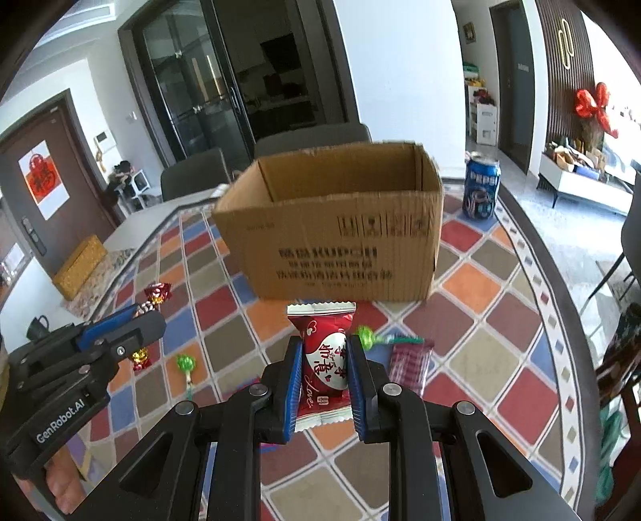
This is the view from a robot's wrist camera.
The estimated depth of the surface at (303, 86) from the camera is 268.2 centimetres.
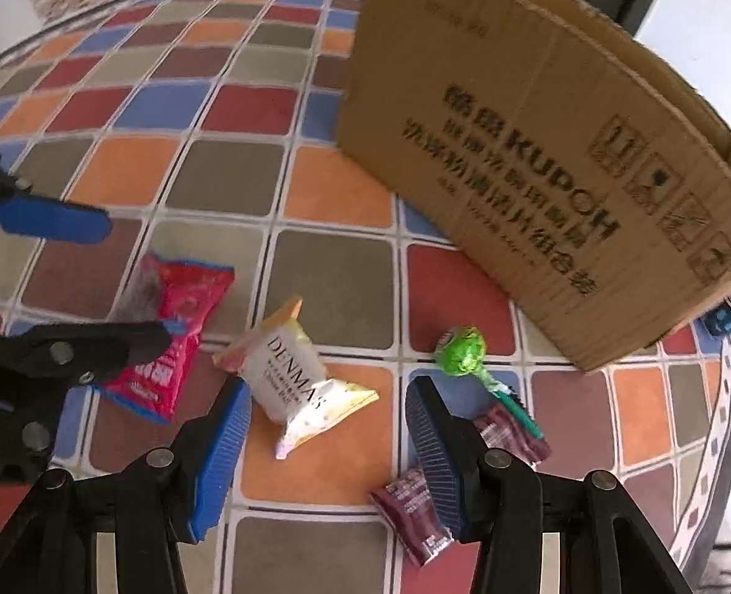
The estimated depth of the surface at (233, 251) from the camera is 19.9 centimetres.
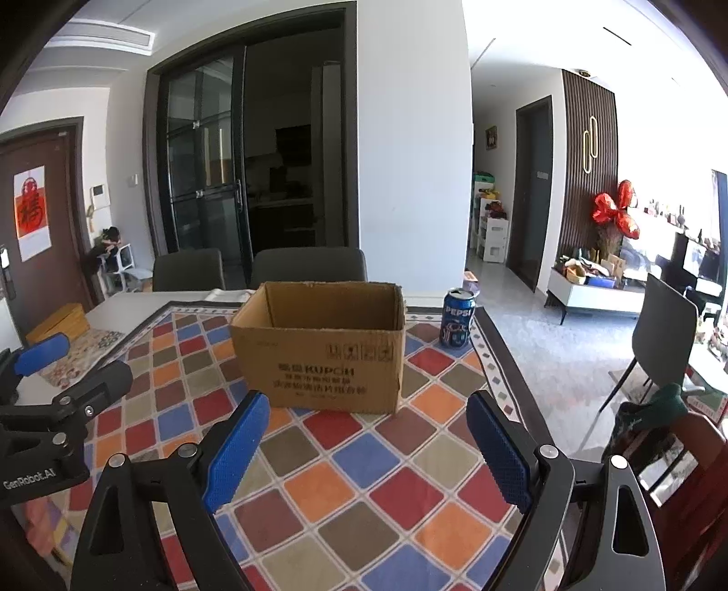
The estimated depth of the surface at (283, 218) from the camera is 335.3 centimetres.
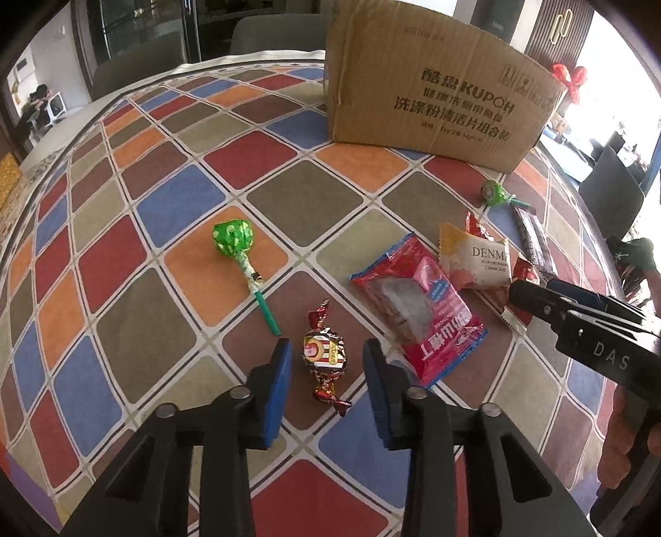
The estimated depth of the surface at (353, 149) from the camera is 21.5 centimetres.
